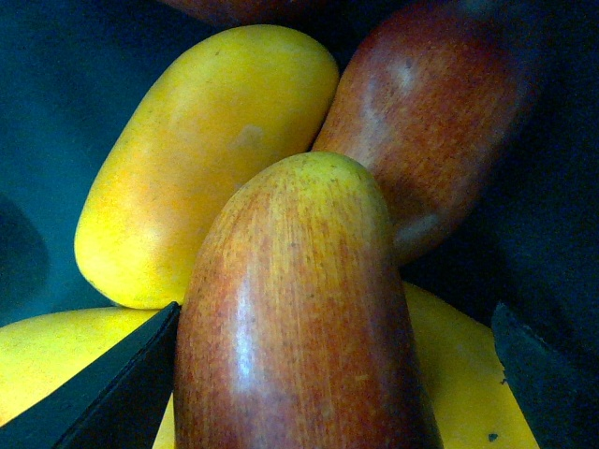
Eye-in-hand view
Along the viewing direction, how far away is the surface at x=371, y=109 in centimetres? Maybe 11.3 cm.
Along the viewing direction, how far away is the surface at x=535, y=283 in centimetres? Maybe 14.4 cm.
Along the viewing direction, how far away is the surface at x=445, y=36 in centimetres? Maybe 10.7 cm.
